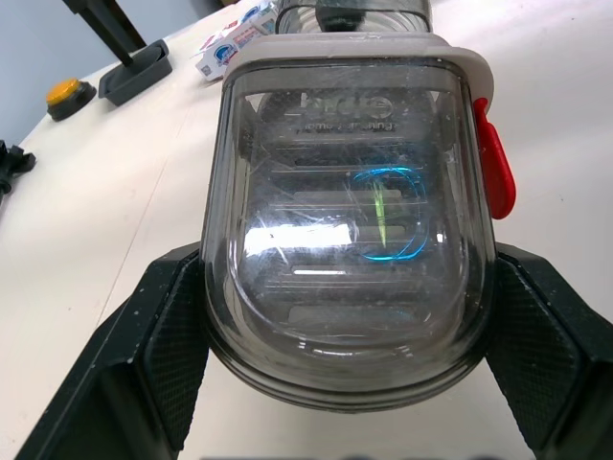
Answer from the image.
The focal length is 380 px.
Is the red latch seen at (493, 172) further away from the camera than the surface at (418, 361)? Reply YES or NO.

YES

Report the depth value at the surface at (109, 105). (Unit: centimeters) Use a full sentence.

From the viewpoint of this photo, the surface at (109, 105) is 56 cm away.

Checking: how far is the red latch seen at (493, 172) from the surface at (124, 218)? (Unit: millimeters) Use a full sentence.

The straight-line distance between the red latch seen at (493, 172) and the surface at (124, 218) is 300 mm.

